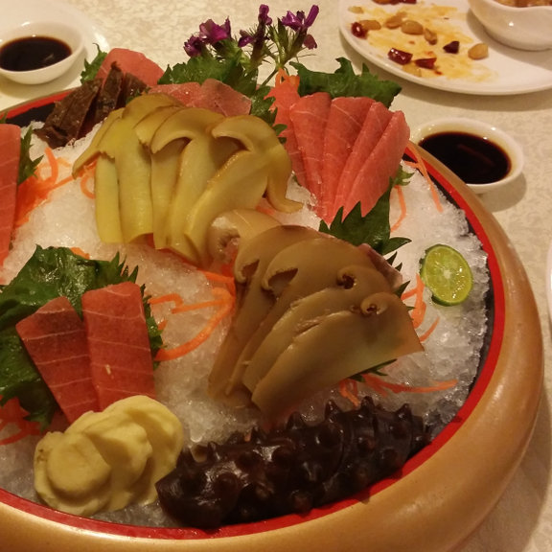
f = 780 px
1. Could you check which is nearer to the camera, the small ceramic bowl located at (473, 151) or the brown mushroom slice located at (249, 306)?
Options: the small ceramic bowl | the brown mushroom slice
the brown mushroom slice
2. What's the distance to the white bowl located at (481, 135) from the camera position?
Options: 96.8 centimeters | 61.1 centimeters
61.1 centimeters
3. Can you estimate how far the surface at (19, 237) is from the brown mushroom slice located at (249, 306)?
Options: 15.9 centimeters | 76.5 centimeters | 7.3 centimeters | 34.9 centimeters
15.9 centimeters
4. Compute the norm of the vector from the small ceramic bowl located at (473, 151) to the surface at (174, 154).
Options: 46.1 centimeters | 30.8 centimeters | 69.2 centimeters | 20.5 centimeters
30.8 centimeters
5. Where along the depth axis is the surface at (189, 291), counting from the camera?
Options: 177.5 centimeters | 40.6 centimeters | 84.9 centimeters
40.6 centimeters
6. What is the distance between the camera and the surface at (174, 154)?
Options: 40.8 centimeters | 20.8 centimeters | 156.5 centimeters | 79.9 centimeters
40.8 centimeters
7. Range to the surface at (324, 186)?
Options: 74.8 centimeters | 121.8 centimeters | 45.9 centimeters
45.9 centimeters
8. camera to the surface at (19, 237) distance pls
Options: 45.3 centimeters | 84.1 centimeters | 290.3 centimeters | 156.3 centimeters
45.3 centimeters
